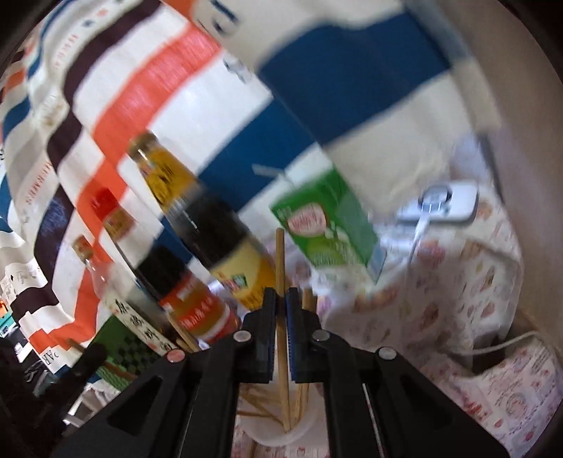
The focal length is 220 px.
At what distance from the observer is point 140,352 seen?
262 mm

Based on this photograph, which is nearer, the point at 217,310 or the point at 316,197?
the point at 316,197

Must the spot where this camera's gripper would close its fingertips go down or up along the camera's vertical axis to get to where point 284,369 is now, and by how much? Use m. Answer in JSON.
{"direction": "down", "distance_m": 0.039}

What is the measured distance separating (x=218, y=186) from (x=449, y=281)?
255 mm

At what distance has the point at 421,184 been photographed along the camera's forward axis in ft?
0.341

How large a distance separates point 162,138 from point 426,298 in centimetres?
32.1

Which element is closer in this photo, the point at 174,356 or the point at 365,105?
the point at 174,356

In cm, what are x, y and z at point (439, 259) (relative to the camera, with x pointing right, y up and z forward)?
(14.6, -2.0, 15.7)

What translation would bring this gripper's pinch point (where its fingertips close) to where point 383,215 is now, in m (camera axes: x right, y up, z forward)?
(0.062, 0.050, -0.008)

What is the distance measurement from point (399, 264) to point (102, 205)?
33.2 centimetres

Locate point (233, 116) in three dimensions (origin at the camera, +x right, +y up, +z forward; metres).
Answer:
(-0.045, 0.118, 0.182)

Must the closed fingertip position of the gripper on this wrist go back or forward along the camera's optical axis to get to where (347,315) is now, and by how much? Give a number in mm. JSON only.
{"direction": "forward", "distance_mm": 60}

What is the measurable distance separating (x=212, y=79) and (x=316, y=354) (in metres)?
0.235

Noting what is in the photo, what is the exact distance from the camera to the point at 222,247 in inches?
7.19

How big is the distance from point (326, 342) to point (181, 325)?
21.8 cm

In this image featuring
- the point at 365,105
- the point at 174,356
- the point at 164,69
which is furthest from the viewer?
the point at 164,69

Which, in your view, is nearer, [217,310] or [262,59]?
[262,59]

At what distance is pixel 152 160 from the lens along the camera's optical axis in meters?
0.160

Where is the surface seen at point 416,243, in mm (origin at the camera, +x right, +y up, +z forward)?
(128, -6, 173)

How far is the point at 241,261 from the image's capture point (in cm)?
18.7

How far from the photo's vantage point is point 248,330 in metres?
0.081

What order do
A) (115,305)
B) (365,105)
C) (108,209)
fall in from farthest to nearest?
1. (115,305)
2. (108,209)
3. (365,105)

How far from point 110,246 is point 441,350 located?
466 millimetres

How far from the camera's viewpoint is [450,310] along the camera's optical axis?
0.176 m

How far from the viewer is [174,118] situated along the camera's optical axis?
172 millimetres

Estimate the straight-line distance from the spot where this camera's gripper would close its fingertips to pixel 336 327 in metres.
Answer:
0.098

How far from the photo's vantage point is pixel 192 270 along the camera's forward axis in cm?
25.7
